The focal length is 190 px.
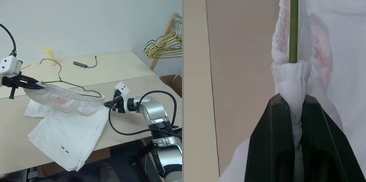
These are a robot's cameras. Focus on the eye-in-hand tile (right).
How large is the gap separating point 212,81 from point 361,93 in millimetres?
269

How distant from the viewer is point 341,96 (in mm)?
255

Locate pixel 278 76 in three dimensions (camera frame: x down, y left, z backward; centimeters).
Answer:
(-0.6, -0.2, -8.0)

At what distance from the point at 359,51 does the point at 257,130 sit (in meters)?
0.254

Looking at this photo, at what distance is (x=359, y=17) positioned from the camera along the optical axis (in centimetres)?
29.1

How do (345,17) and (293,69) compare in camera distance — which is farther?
(345,17)

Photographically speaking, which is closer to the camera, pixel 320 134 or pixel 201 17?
pixel 320 134

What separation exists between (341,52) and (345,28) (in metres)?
0.045

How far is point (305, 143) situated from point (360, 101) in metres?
0.207

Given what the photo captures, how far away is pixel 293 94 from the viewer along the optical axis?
77 mm

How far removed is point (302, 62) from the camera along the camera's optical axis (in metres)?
0.080

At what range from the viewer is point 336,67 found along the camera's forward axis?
10.80 inches

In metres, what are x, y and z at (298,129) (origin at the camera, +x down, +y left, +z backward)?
(0.016, -0.010, -0.076)

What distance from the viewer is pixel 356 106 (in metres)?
0.249

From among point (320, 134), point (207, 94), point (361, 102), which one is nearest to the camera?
point (320, 134)

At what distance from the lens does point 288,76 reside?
7.8 cm

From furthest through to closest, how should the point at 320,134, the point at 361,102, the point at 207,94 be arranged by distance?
the point at 207,94, the point at 361,102, the point at 320,134

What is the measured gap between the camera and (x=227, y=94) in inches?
13.26

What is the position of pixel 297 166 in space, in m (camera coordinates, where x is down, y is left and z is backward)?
(0.029, -0.009, -0.072)

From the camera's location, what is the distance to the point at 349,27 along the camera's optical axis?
29.4 cm

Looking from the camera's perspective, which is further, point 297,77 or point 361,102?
point 361,102

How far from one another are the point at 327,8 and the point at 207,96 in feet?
0.864

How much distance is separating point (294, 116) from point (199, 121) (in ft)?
0.996
